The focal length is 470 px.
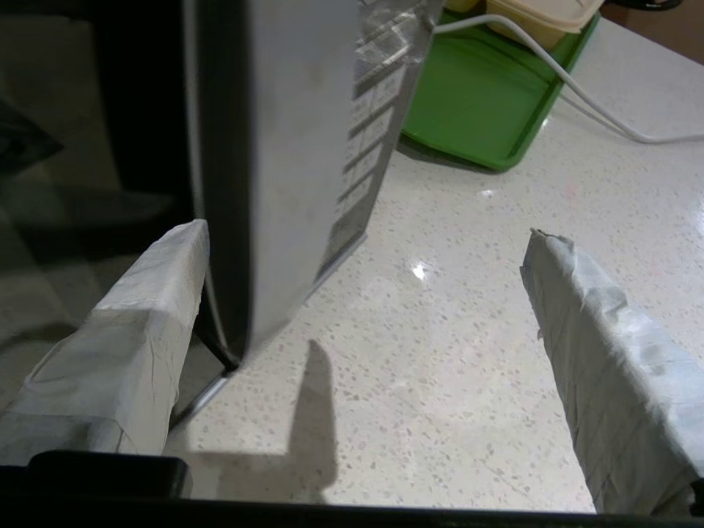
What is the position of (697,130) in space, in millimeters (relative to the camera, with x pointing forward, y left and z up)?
(511, -358, 139)

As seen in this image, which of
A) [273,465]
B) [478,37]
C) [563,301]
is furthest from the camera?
[478,37]

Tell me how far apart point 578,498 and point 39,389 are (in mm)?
283

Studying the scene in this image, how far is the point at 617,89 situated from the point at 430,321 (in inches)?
15.51

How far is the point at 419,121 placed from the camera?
1.398 ft

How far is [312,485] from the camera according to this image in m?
0.242

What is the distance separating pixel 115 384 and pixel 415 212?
0.322 m

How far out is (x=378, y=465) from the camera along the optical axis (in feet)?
0.836

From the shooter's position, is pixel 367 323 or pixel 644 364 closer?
pixel 644 364

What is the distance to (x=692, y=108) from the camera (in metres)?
0.535

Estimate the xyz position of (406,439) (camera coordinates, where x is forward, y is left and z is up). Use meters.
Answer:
(0.266, -0.030, -0.098)

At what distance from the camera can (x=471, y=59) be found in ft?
1.661

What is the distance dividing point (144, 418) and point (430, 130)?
388 mm

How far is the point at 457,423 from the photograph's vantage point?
278 mm

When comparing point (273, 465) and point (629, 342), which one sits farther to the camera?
point (273, 465)

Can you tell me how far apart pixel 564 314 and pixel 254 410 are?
19.6 cm

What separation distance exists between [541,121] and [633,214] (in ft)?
0.380

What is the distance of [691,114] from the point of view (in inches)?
20.75

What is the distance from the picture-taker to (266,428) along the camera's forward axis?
25.5cm

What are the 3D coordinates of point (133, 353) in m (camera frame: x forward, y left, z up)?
(0.078, 0.037, -0.015)

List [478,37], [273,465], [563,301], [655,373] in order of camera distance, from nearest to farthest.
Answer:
[655,373]
[563,301]
[273,465]
[478,37]

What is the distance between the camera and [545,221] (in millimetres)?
400

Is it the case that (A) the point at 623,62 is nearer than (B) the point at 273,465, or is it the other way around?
(B) the point at 273,465
